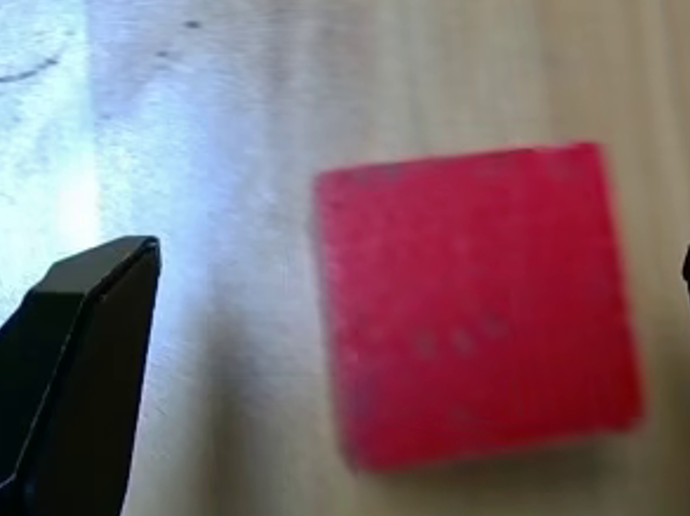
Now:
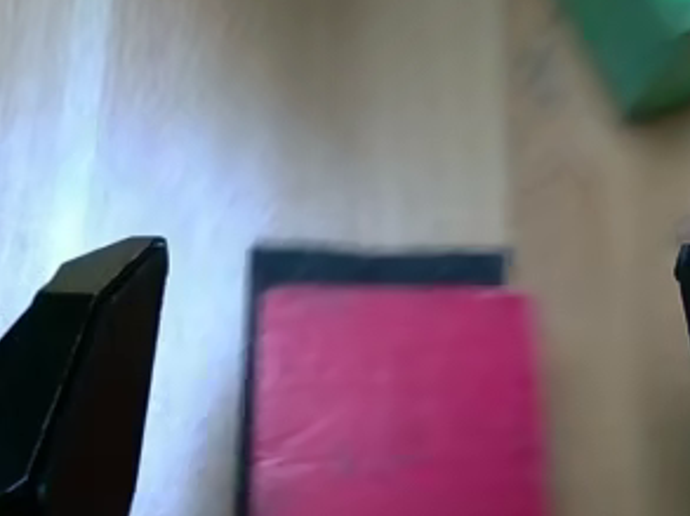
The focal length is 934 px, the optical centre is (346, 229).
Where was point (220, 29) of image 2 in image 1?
out of view
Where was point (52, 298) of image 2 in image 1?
on the gripper
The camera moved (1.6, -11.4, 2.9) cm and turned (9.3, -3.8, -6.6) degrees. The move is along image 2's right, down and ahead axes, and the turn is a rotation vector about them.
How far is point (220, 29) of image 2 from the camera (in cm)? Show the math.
Match in image 1: out of view, so can't triangulate
Estimated depth ≈ 19.2 cm
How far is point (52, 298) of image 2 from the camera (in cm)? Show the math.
Match in image 1: it moves with the camera, so can't triangulate
Estimated depth ≈ 10.1 cm
